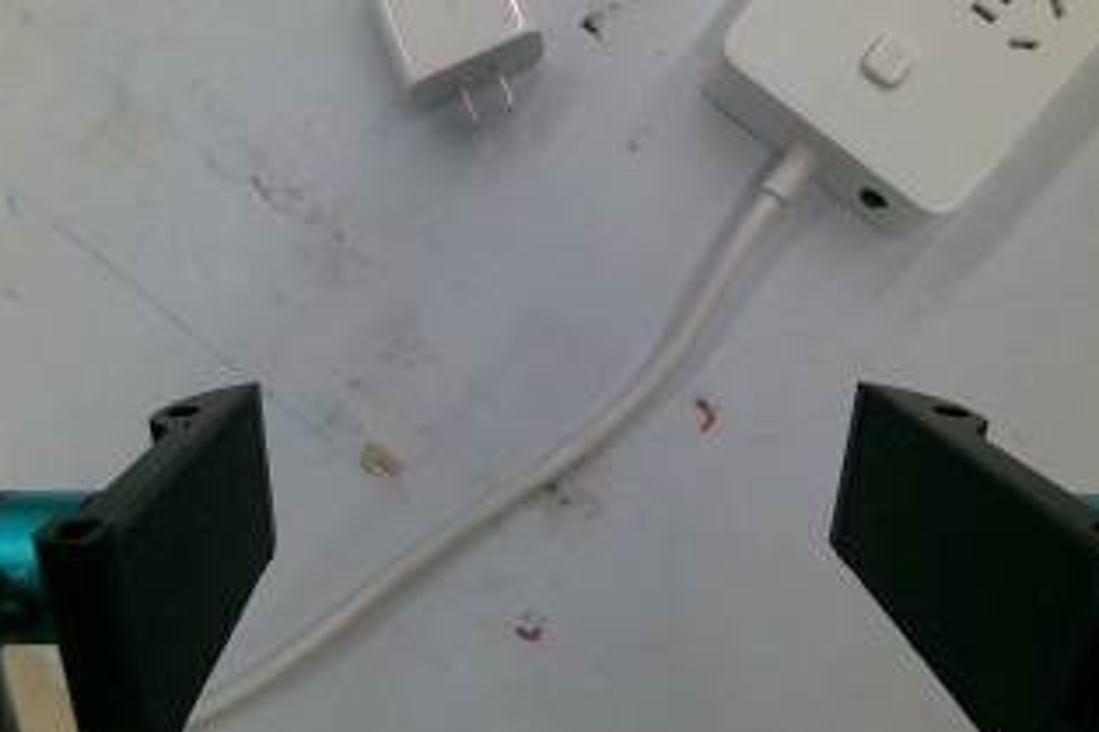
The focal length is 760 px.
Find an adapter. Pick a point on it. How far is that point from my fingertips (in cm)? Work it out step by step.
Where the fingertips would meet: pixel (551, 471), depth ≈ 11.4 cm
Adapter: pixel (456, 43), depth ≈ 23.1 cm
Ahead = object depth - fingertip depth = 23.1 - 11.4 = 11.7 cm
Right of the fingertips ≈ -1.9 cm
Down from the fingertips ≈ -12.2 cm
Straight-line distance = sqrt(ahead^2 + right^2 + down^2) = sqrt(11.7^2 + (-1.9)^2 + (-12.2)^2) = 17.0 cm
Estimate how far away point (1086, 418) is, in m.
0.245
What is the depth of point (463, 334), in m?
0.262
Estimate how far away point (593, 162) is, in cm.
25.6
